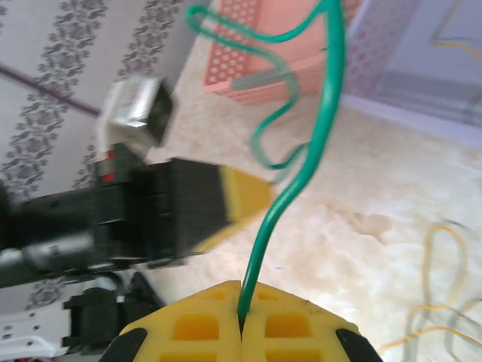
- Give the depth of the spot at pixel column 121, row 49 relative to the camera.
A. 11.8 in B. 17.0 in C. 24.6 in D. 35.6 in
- C
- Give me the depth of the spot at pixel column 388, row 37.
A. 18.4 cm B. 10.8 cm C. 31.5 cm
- C
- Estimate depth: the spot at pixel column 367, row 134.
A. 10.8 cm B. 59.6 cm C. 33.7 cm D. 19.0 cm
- C
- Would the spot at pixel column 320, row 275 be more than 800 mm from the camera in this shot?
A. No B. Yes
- A
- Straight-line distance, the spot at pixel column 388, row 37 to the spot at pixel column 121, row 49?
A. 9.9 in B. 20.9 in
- B
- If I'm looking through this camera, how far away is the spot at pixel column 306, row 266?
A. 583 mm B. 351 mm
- B
